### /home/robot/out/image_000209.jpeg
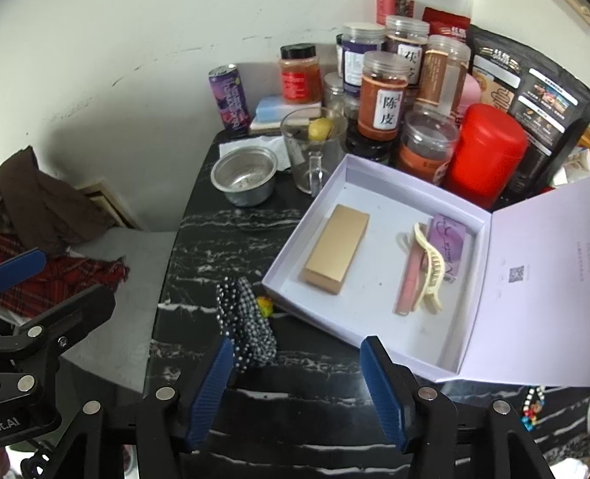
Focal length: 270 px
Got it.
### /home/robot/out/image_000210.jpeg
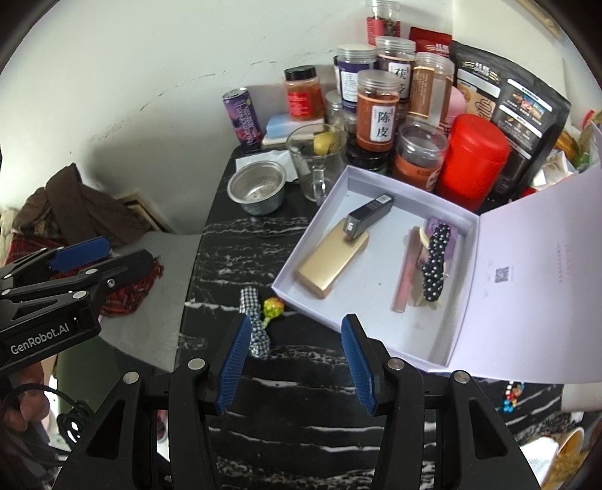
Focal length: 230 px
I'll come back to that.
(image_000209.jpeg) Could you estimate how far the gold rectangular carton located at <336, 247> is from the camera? Roughly 11.9 in.
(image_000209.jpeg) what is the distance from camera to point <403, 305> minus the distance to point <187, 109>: Roughly -8.7 in.
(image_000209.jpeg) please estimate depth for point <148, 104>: Roughly 18.9 in.
